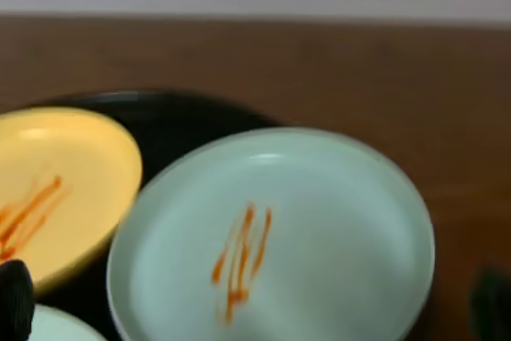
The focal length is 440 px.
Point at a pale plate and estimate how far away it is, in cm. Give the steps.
Position in the image: (326, 314)
Edges: (109, 255), (434, 259)
Size in the image = sqrt((434 - 109)^2 + (259 - 255)^2) = 325 px
Actual size ≈ 18.3 cm
Depth = focal length * actual size / size in the image = 440 * 18.3 / 325 = 24.8 cm
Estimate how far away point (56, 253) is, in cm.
28.3
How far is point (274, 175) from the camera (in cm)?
31.6
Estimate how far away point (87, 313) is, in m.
0.253
